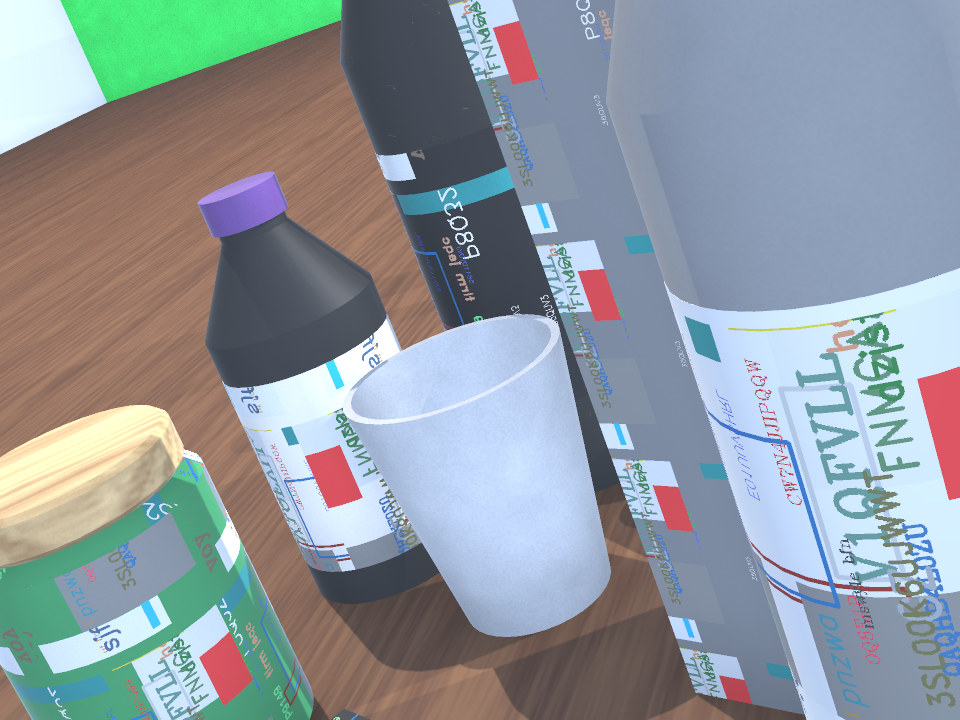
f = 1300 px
<question>Of the bottle @ column 297, row 385 and the spot at column 73, row 544, which is a longer way from the camera? Tell me briefly.</question>
<answer>The farther one is the bottle @ column 297, row 385.</answer>
<question>Along the viewing direction, how far away is the cup @ column 490, row 469, in cm? Tell me briefly.</question>
<answer>The depth is 40.5 centimetres.</answer>
<question>Report the depth difference of the spot at column 535, row 113 with respect to the spot at column 949, row 423. Report lengths in cm. Tell me briefly.</question>
<answer>Around 9.5 centimetres deeper.</answer>
<question>Report the depth value at the spot at column 204, row 681. Report lengths in cm. Tell me briefly.</question>
<answer>I'd estimate 38.8 centimetres.</answer>
<question>Depth comparison between the spot at column 801, row 60 and the spot at column 534, row 536: which is farther? Tell me briefly.</question>
<answer>I'd go with the spot at column 534, row 536.</answer>
<question>Compute the depth of the spot at column 531, row 323 in camera coordinates. Report lengths in cm. Tell me briefly.</question>
<answer>About 44.6 centimetres from the camera.</answer>
